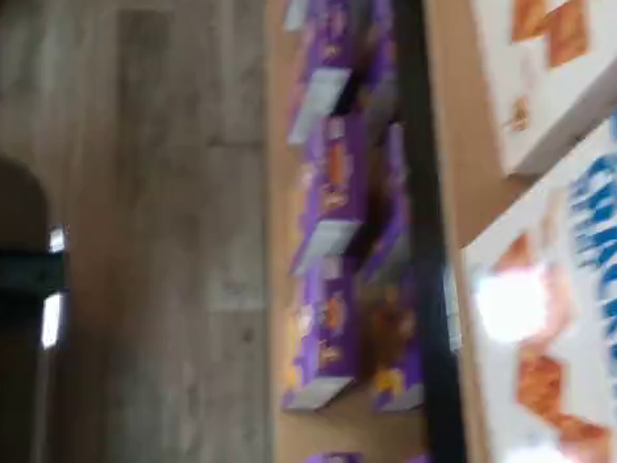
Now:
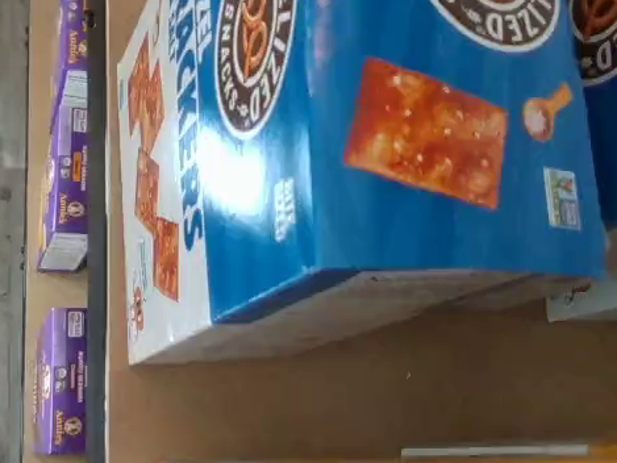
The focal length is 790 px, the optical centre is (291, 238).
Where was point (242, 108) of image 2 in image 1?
out of view
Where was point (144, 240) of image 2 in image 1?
[535, 431]
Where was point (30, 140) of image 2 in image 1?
[272, 285]
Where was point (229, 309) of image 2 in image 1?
out of view
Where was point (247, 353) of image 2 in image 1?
out of view
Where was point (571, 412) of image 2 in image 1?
out of view
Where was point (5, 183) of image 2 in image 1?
[248, 326]
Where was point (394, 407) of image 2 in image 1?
out of view
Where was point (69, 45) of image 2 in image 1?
[318, 201]
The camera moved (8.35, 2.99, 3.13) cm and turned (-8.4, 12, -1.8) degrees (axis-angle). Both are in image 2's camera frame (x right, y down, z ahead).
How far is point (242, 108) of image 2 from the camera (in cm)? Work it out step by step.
Same point in image 1: out of view, so can't triangulate
Estimated depth ~ 20.6 cm
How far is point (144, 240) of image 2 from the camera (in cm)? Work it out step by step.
Same point in image 1: (535, 431)
Lens distortion: small
With the camera's turn undone = (535, 431) rotated by (8.4, -12, 1.8) degrees = (355, 311)
Disparity in x = 355 - 144 = 211 px
Pixels from centre = 355 - 291 = 64 px
Depth = (focal length * move right - pixels from centre * move ahead) / disparity = (790 * 8.35 - 64 * 3.13) / 211 = (6596.5 - 200.32) / 211 = 6396.18 / 211 = 30.3 cm
